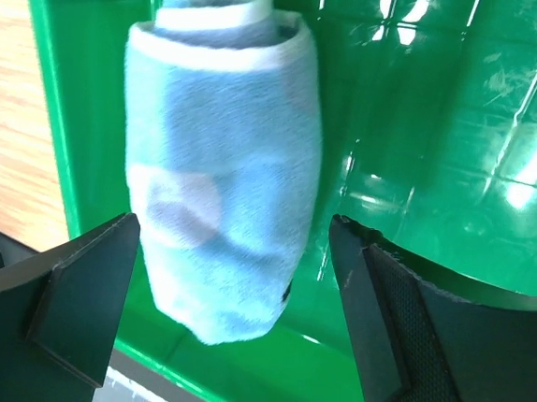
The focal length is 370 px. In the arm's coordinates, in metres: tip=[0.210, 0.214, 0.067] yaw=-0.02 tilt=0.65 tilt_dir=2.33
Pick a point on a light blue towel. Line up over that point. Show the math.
Light blue towel: pixel (224, 147)
Going straight down, the gripper lands at: (232, 221)
Error right in the image ≈ -0.003 m
Error up in the image ≈ 0.033 m
Image right, in the arm's axes = (cos(yaw), sin(yaw)) = (cos(-0.02), sin(-0.02)) = (1.000, -0.020)
Image up, in the arm's axes = (-sin(yaw), cos(yaw)) = (0.020, 1.000)
Move = error right * image right + error up * image up = -0.003 * (1.000, -0.020) + 0.033 * (0.020, 1.000) = (-0.002, 0.033) m
New position = tip + move = (0.210, 0.214) + (-0.002, 0.033) = (0.208, 0.247) m
Length of the move = sqrt((-0.002)^2 + 0.033^2) = 0.033 m
Lined up to begin with (within 0.02 m)? 0.033 >= 0.02, so no
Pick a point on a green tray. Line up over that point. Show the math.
Green tray: pixel (428, 41)
Going straight down, the gripper lands at: (232, 221)
Error right in the image ≈ 0.057 m
Error up in the image ≈ 0.069 m
Image right, in the arm's axes = (cos(yaw), sin(yaw)) = (cos(-0.02), sin(-0.02)) = (1.000, -0.020)
Image up, in the arm's axes = (-sin(yaw), cos(yaw)) = (0.020, 1.000)
Move = error right * image right + error up * image up = 0.057 * (1.000, -0.020) + 0.069 * (0.020, 1.000) = (0.058, 0.068) m
New position = tip + move = (0.210, 0.214) + (0.058, 0.068) = (0.268, 0.282) m
Length of the move = sqrt(0.058^2 + 0.068^2) = 0.089 m
Lined up to begin with (within 0.02 m)? 0.089 >= 0.02, so no
